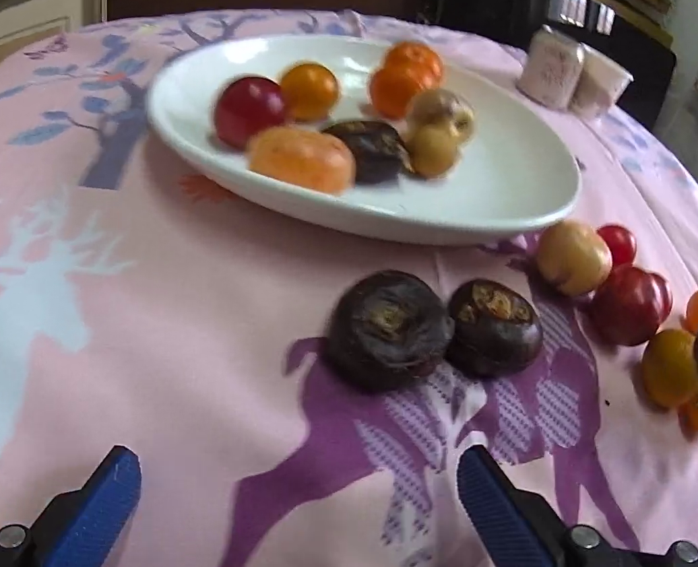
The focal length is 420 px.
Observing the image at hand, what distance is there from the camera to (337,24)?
437 mm

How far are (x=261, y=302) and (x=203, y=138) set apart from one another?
0.109 metres

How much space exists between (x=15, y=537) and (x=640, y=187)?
46.9 cm

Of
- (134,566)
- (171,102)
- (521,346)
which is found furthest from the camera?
(171,102)

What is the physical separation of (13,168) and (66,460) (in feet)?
0.620

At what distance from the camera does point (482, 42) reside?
0.546 m

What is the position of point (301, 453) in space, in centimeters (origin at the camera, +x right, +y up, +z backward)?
(-1.4, -5.1, -11.7)

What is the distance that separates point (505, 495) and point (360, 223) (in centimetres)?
10.4

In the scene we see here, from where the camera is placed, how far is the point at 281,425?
122 mm

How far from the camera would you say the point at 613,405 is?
6.08 inches

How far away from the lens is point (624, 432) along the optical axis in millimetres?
146

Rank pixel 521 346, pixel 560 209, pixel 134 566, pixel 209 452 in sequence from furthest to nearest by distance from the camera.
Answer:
pixel 560 209 > pixel 521 346 > pixel 209 452 > pixel 134 566

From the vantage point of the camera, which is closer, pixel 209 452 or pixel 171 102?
pixel 209 452

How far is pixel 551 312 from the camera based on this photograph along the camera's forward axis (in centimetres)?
18.1

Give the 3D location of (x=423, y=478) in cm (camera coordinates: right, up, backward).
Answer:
(2.5, -6.1, -12.0)

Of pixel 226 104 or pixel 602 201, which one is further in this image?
pixel 602 201

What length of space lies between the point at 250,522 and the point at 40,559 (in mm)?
63

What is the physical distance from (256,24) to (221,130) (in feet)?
1.028

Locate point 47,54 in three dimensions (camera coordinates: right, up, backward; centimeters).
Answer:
(-33.6, 29.0, -33.7)

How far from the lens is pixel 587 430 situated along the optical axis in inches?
5.66

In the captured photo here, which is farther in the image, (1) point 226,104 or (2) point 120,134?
(2) point 120,134

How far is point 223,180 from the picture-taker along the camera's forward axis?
0.153m

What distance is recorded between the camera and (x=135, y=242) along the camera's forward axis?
6.35 inches
